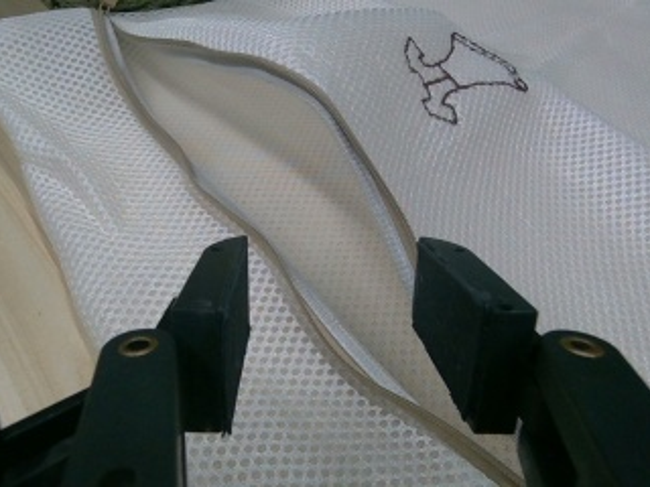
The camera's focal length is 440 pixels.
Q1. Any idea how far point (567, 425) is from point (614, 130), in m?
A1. 0.224 metres.

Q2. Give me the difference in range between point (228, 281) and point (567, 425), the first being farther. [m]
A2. 0.022 metres.

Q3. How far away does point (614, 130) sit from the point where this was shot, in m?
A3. 0.233 metres.

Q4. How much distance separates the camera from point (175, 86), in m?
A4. 0.241 metres.

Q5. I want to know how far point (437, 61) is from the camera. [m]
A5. 0.223 metres.

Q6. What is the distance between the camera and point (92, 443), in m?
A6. 0.049 metres.

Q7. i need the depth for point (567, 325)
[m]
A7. 0.179 metres.

